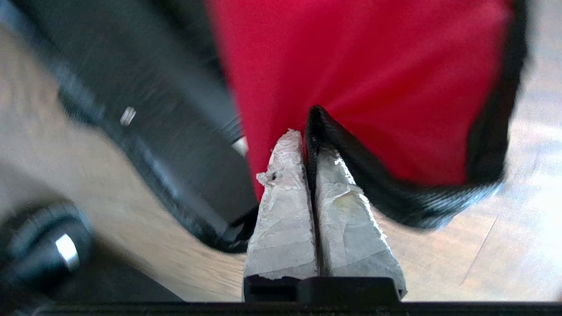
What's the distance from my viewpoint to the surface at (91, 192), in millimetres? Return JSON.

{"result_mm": 473}

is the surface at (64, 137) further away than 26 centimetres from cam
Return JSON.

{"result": true}

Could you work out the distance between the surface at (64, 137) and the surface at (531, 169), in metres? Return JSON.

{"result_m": 0.647}

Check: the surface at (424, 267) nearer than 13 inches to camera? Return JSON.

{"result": false}

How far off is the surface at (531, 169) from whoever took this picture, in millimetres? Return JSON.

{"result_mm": 339}

